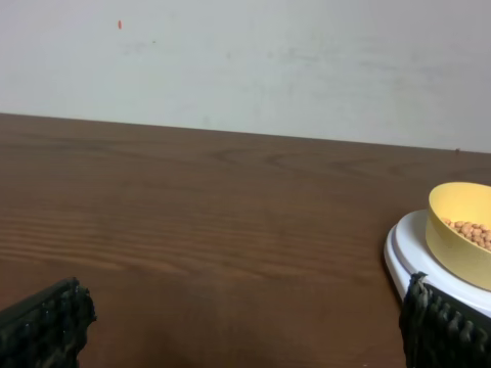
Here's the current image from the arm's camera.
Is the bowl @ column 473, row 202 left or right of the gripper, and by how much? right by 23 cm
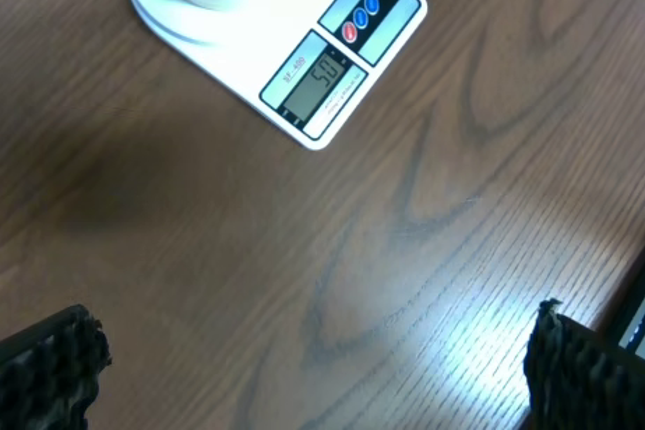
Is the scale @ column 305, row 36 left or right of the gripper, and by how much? left by 1 cm
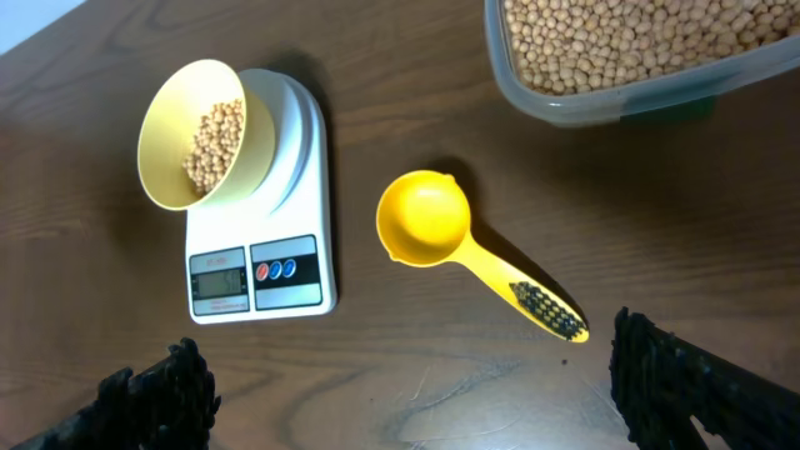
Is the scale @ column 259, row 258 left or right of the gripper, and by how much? left by 12 cm
